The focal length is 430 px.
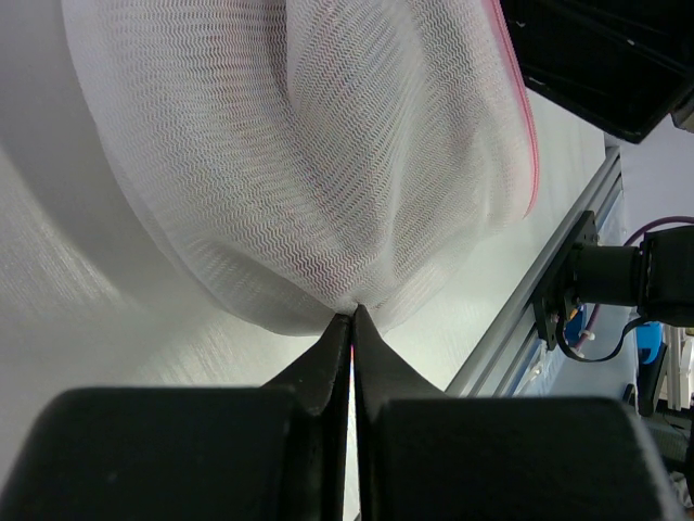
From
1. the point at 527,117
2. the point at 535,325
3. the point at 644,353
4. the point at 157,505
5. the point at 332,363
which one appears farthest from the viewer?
the point at 644,353

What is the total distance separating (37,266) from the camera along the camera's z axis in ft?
0.39

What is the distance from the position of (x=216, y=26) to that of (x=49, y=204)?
71 mm

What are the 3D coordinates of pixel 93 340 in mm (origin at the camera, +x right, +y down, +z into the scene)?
(-80, 24, 131)

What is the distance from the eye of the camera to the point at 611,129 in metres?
0.14

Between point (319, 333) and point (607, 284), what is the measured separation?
0.39 m

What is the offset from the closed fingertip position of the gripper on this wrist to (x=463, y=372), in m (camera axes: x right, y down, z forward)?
(0.082, 0.062, 0.160)

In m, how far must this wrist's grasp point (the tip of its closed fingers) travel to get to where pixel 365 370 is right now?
0.06

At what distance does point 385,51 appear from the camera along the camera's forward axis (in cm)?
10.2

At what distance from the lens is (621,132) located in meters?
0.14

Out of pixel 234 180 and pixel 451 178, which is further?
pixel 451 178

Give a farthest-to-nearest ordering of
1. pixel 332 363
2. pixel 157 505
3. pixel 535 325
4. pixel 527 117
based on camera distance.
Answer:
pixel 535 325 > pixel 527 117 > pixel 332 363 > pixel 157 505

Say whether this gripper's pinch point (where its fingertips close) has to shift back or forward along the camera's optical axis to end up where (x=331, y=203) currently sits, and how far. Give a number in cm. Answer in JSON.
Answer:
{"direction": "back", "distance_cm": 3.5}

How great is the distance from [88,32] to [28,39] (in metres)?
0.03

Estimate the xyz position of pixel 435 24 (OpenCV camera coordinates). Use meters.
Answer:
(0.020, -0.057, 0.101)

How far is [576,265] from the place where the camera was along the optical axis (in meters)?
0.44

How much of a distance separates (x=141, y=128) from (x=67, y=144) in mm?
41

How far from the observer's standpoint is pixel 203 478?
0.03 m

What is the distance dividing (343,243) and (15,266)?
91mm

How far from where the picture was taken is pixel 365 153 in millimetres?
110

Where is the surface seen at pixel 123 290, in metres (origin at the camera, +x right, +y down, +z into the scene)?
(-0.074, 0.009, 0.137)

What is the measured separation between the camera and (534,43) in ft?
0.45

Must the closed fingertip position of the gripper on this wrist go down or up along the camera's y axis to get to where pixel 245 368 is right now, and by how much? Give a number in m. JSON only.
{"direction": "down", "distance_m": 0.024}

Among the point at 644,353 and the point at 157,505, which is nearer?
the point at 157,505

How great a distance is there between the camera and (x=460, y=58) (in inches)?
4.16

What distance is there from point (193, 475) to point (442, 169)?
10.9 centimetres
